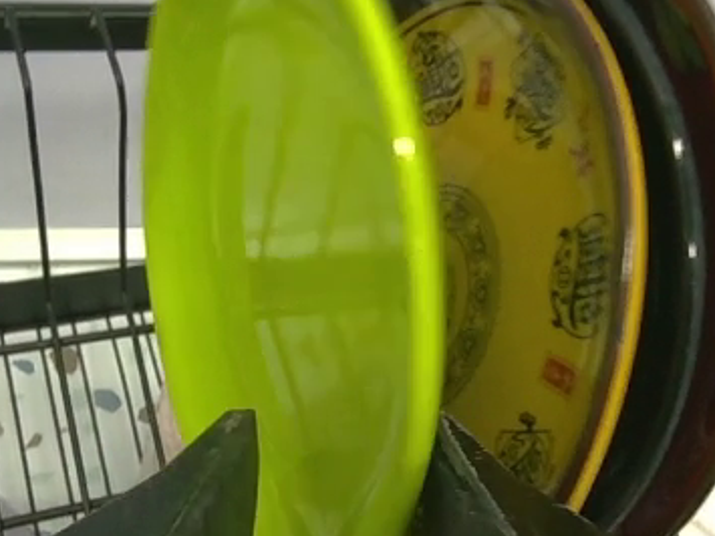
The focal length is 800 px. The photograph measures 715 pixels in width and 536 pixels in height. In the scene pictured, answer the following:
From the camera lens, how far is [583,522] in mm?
91

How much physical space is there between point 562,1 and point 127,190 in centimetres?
35.3

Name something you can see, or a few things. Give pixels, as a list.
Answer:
- lime green plate [287, 220]

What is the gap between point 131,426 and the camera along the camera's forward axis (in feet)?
1.371

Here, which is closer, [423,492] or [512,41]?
[423,492]

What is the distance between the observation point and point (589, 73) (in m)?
0.140

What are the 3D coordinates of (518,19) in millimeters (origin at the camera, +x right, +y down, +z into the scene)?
(31, -48, 160)

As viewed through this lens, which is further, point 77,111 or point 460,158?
point 77,111

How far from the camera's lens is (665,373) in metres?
0.135

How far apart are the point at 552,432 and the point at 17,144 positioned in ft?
1.136

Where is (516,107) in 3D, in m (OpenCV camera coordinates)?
(0.032, -0.032, 0.164)

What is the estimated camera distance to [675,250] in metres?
0.132

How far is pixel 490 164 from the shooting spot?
0.172 m

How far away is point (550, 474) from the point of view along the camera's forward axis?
0.472 feet

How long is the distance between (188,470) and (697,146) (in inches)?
3.74

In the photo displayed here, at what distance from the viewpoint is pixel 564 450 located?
0.141 metres

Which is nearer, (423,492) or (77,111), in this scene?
(423,492)

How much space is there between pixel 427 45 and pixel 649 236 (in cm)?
7.9
